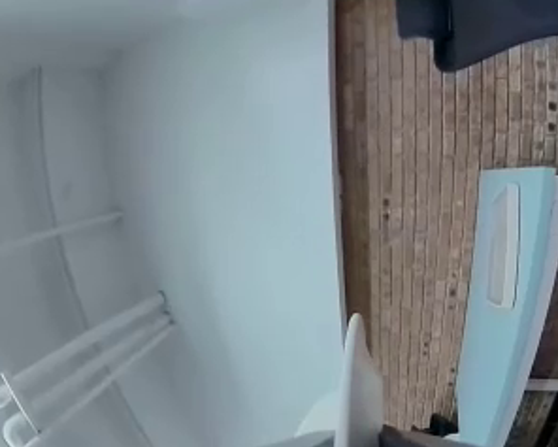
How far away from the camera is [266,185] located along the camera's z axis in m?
1.51

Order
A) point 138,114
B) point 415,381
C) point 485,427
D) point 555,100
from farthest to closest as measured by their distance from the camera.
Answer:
point 138,114, point 415,381, point 555,100, point 485,427

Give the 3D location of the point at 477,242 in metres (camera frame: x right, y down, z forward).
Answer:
(0.875, 0.051, 1.073)

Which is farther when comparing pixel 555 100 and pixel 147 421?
pixel 147 421

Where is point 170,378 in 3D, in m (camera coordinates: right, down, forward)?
(-1.030, 1.293, 2.354)

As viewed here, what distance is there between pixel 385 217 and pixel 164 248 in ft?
4.73

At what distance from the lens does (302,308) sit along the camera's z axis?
1.54 metres

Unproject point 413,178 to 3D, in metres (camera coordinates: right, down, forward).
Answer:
(0.619, -0.237, 1.267)

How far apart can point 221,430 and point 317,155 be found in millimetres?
2454

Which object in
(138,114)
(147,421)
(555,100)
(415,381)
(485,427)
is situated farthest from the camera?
(147,421)

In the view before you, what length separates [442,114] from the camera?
3.803 feet

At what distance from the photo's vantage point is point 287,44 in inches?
52.72

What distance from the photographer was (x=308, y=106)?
4.382 ft

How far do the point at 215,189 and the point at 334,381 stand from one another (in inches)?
52.11

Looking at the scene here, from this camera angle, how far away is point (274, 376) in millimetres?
1766

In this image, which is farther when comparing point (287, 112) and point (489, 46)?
point (287, 112)

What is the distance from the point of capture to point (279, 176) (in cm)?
146.6

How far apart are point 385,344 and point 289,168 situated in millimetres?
1108

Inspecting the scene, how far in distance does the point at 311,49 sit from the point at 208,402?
257.1 centimetres

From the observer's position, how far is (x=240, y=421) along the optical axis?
207.7cm

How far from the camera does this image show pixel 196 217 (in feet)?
5.87

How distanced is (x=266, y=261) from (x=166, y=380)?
64.54 inches

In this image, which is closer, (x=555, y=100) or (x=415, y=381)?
(x=555, y=100)
